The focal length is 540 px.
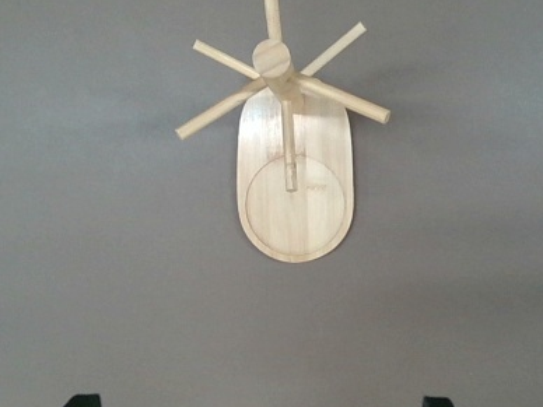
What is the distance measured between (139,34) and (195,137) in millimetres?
138

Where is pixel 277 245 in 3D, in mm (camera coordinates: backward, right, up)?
(-649, 8, -51)

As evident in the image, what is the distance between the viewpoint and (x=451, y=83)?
0.625 metres

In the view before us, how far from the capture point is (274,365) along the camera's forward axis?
67.1cm

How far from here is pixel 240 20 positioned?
0.643m

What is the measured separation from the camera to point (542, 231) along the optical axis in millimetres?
627

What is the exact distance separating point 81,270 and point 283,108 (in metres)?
0.355

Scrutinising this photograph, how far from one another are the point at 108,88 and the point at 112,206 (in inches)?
5.56

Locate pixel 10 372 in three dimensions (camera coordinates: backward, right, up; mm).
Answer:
(-703, -336, -219)

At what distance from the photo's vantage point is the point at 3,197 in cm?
68.5

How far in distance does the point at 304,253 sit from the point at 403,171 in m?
0.153

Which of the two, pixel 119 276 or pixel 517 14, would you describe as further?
pixel 119 276

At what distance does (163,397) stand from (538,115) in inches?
22.57

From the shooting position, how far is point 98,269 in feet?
2.236

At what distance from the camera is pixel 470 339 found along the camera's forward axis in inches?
25.38

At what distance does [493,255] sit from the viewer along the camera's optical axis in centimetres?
63.5

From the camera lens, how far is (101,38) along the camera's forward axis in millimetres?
659

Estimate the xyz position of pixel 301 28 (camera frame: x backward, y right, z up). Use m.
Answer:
(-0.637, 0.036, 0.203)

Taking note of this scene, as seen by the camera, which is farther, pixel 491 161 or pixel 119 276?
pixel 119 276

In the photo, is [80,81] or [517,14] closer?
[517,14]

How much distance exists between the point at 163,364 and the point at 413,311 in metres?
0.320
